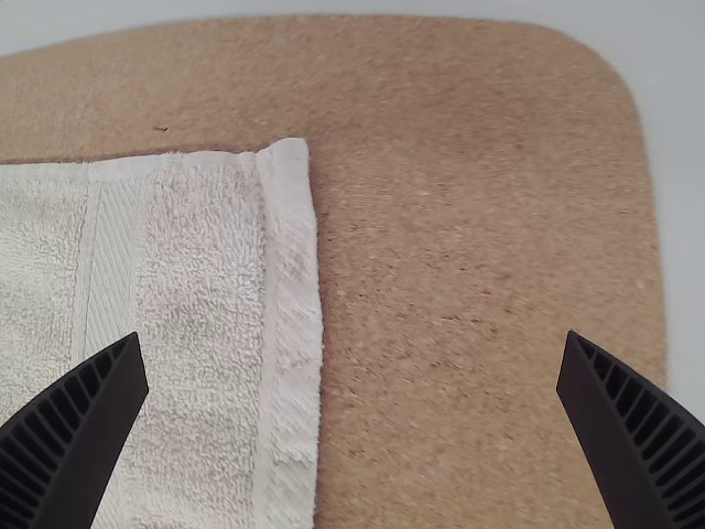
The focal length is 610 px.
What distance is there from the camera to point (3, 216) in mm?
209

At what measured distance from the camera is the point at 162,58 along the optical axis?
0.220 meters

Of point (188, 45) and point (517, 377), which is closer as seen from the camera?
point (517, 377)

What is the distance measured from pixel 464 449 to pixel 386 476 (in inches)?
1.00

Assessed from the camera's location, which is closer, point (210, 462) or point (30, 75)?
point (210, 462)

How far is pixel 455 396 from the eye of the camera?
0.182 meters

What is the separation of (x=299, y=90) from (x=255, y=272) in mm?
69

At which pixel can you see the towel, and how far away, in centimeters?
(198, 274), 19.6 centimeters

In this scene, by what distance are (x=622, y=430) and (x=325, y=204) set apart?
12.7cm

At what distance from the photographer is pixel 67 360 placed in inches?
7.59

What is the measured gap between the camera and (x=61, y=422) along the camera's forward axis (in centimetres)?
9.7

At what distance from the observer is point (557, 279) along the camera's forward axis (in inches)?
7.40

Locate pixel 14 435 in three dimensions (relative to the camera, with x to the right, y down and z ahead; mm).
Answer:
(-60, 27, 85)

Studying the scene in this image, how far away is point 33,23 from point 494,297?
0.251 m

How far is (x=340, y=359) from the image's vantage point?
0.187m

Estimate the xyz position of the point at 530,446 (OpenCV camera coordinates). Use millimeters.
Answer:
(53, 53, 176)

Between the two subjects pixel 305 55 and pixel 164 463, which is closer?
pixel 164 463

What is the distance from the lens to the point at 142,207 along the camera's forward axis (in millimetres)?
204
